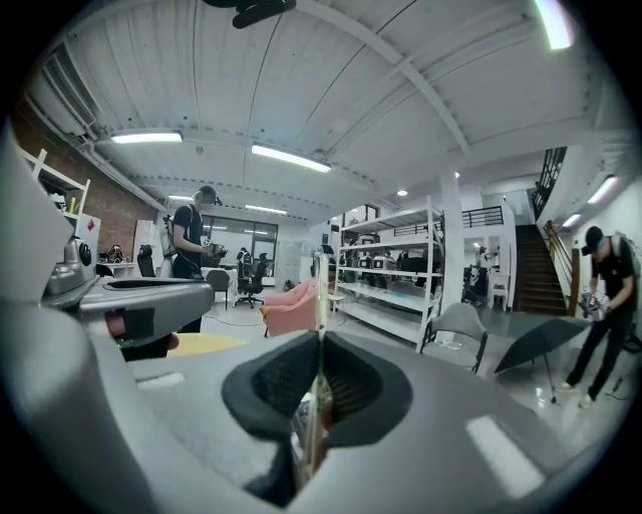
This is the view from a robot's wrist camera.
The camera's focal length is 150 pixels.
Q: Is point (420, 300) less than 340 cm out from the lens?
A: Yes.
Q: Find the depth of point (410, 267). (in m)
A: 1.792 m from the camera.
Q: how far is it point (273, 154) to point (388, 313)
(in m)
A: Close to 3.023 m.
